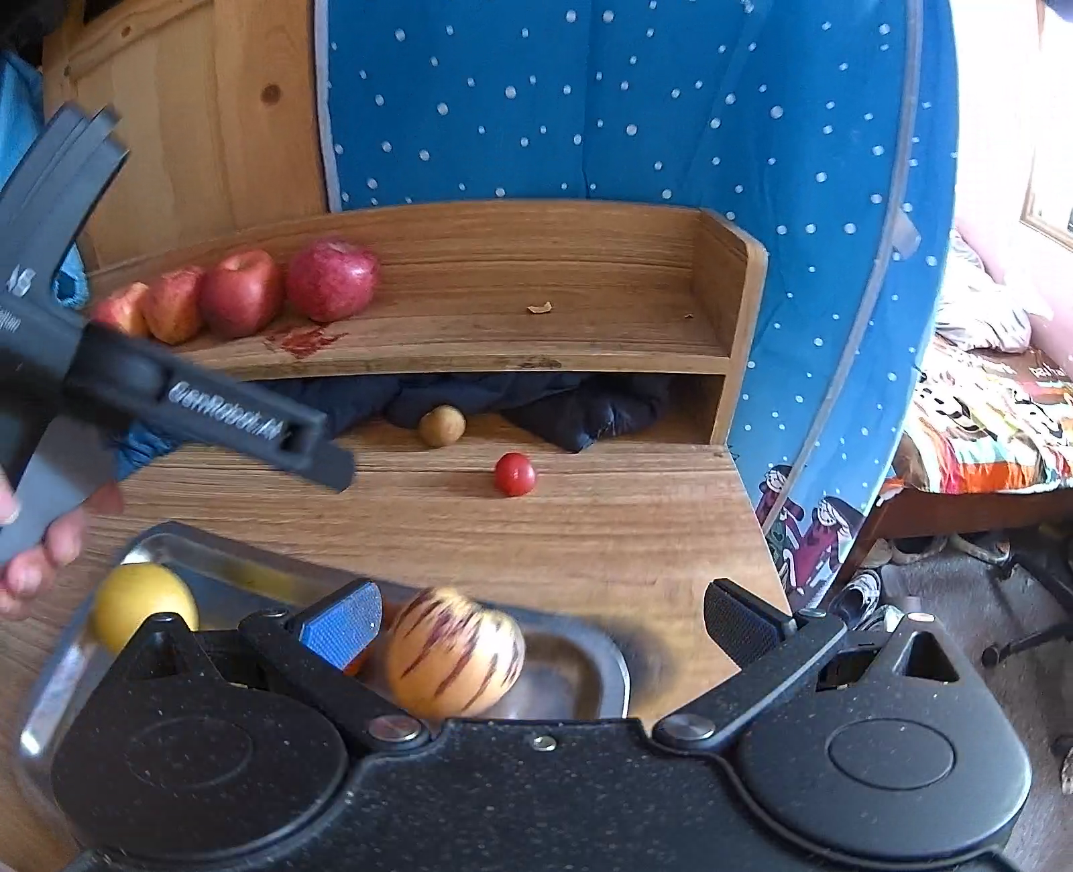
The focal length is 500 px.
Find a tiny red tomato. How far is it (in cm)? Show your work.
Pixel: (515, 474)
Endpoints: (515, 452), (515, 497)
Span in the image = 497 - 452 = 45 px
True span ≈ 2.6 cm
Depth = focal length × true span / span in the image = 500 × 2.6 / 45 = 28.9 cm
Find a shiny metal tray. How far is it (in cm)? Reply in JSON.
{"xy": [603, 660], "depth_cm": 19.6}
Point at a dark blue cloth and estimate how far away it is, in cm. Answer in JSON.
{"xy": [571, 402], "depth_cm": 32.2}
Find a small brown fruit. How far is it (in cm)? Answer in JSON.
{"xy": [441, 426], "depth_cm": 31.6}
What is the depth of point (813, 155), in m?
0.259
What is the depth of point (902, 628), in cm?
7.4
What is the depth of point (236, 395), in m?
0.128
